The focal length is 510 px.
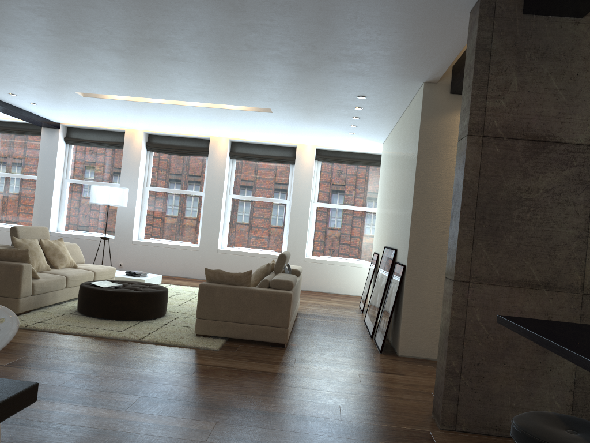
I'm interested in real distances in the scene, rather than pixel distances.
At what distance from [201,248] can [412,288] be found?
6.13 meters

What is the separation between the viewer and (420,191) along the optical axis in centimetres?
556

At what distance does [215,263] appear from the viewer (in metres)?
10.7

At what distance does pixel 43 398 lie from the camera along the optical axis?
11.0 feet

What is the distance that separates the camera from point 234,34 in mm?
4711

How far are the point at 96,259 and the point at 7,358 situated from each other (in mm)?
7021

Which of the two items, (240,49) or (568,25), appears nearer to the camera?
(568,25)

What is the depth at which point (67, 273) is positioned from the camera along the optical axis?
6781mm

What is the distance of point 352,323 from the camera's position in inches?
288

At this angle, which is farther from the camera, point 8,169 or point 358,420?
point 8,169

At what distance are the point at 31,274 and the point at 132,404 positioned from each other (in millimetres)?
3076

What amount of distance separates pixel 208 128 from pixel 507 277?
23.9 feet

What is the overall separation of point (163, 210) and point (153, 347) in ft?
21.6

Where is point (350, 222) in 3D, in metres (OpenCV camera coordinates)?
(1.19, 0.03, 10.91)

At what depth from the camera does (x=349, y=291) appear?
10553 millimetres

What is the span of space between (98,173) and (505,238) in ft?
32.1

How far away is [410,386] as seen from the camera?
4448 mm

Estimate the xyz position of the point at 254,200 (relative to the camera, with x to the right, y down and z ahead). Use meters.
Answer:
(-0.88, -0.45, 11.04)

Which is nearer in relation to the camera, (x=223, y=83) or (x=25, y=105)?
(x=223, y=83)

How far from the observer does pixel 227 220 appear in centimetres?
1106

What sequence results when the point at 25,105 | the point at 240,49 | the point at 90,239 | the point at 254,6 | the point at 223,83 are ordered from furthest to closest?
1. the point at 90,239
2. the point at 25,105
3. the point at 223,83
4. the point at 240,49
5. the point at 254,6

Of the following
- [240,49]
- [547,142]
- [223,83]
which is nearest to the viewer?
[547,142]

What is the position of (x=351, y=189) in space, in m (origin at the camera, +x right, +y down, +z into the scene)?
(1.20, -0.69, 10.96)
